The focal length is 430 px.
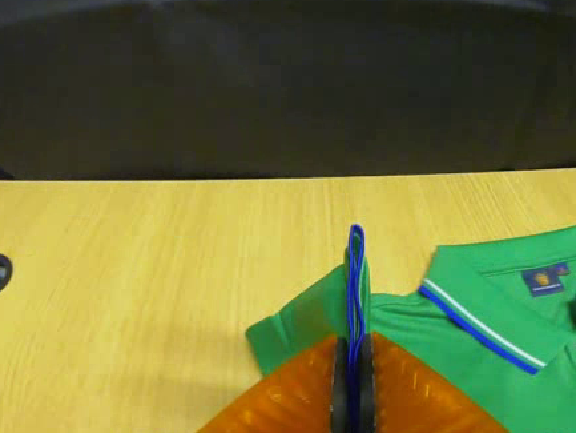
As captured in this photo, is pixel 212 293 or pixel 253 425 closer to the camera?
pixel 253 425

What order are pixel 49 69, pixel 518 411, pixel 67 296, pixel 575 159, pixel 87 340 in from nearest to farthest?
pixel 518 411
pixel 87 340
pixel 67 296
pixel 49 69
pixel 575 159

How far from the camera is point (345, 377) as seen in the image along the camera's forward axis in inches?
4.61

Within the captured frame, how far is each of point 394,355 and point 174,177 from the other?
0.948ft

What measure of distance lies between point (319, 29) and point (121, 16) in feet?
0.49

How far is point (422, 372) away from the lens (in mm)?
115

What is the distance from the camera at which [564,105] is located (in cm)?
29.6

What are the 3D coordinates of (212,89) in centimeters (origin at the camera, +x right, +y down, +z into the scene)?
(-6.0, -10.7, 30.7)

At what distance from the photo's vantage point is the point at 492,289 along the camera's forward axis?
233mm

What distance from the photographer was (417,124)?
320 millimetres

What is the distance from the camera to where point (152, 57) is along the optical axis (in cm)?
28.8

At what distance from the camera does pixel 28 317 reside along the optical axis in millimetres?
240

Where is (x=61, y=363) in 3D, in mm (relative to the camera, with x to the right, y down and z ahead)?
(-138, 101, 215)

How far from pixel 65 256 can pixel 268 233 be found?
156 millimetres

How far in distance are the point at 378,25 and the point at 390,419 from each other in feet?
0.89

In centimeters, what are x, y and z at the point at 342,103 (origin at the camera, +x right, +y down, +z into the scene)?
(4.0, -9.7, 31.1)

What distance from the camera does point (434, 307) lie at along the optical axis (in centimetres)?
24.0

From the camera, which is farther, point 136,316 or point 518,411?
point 136,316

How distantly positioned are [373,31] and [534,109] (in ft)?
0.52

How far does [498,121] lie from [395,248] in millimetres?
155

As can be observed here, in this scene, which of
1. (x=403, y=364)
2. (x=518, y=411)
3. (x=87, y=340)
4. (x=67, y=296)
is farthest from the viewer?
(x=67, y=296)

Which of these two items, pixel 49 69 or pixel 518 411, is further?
pixel 49 69

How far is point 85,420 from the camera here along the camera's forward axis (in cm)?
18.6
